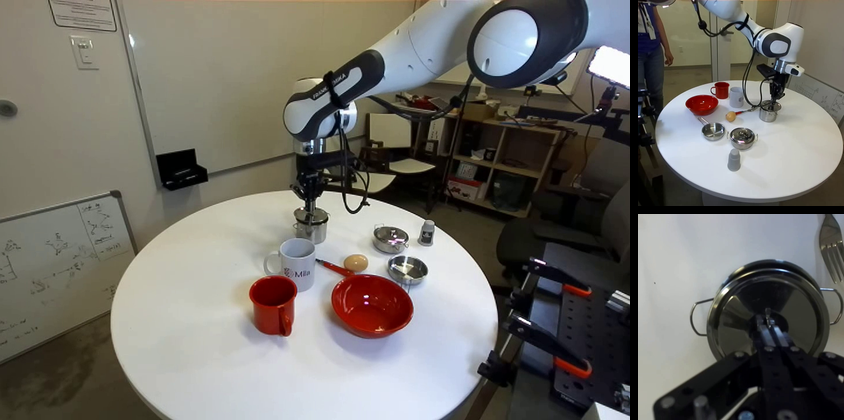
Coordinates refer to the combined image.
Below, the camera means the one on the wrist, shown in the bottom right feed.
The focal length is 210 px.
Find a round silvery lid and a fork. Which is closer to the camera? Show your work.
Round silvery lid: at (801, 320), depth ≈ 18.2 cm
Fork: at (833, 245), depth ≈ 22.2 cm
Depths: 18.2 < 22.2
Answer: round silvery lid
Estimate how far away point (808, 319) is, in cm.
18.2
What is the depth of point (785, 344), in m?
0.139
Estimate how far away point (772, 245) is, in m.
0.226
